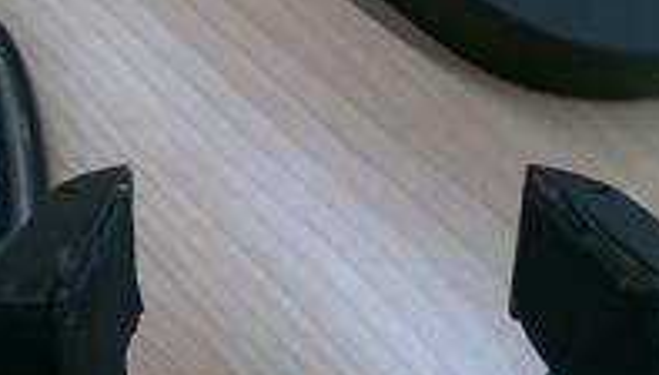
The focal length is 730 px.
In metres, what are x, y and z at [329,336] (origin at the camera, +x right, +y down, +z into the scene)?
(0.000, 0.041, 0.201)

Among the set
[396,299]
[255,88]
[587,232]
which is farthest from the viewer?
[255,88]

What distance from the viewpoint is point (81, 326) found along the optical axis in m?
0.07

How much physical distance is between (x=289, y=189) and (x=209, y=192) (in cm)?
2.4

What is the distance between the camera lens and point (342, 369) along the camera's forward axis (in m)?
0.20

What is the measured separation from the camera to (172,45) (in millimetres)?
230

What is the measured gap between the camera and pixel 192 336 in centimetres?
19.8

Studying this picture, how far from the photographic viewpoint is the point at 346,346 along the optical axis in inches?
7.89

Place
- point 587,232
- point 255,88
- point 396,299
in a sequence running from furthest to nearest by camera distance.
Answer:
1. point 255,88
2. point 396,299
3. point 587,232

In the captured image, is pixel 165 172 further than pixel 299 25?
No

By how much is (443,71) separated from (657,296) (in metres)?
0.17

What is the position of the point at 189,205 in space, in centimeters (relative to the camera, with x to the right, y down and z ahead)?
(-4.2, 0.5, 21.1)

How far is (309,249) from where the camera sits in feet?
0.69

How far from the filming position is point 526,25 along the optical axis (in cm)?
20.7

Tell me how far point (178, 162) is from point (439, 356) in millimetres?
93

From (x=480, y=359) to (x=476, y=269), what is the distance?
0.082 ft

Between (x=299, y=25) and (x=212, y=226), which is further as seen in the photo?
(x=299, y=25)

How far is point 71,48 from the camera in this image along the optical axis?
8.94 inches

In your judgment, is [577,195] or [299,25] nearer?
[577,195]

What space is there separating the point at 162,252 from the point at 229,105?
0.165 feet

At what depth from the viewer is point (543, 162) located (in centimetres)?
22.4

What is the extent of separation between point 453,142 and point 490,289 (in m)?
0.05

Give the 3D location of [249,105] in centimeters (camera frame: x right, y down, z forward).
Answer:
(-2.5, -2.5, 22.4)
